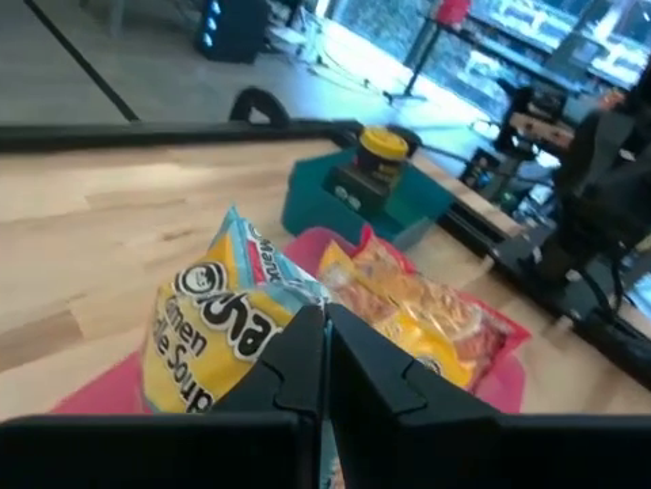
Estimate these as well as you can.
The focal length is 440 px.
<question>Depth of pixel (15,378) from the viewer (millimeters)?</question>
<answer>roughly 233mm</answer>
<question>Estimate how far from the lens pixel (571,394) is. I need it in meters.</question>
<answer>roughly 0.436m</answer>
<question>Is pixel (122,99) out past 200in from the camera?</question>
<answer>no</answer>
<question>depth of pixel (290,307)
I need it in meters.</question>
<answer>roughly 0.121m</answer>
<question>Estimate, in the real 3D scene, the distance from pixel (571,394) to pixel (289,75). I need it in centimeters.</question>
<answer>roughly 372.6cm</answer>
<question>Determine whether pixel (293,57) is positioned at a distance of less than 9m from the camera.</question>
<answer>yes</answer>
